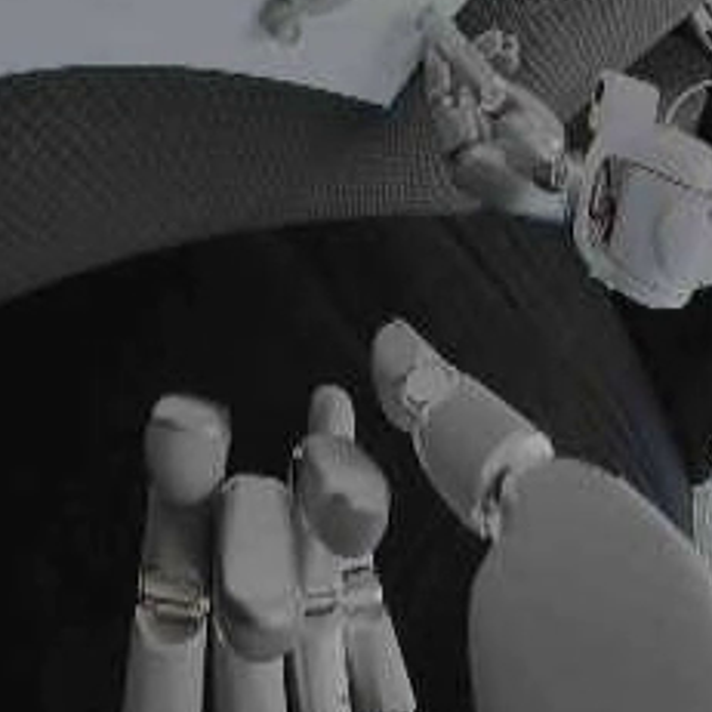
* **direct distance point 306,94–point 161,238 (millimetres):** 142
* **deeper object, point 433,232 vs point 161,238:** point 433,232
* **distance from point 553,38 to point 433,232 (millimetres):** 1025
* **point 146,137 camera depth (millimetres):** 243
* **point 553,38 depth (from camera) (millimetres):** 417
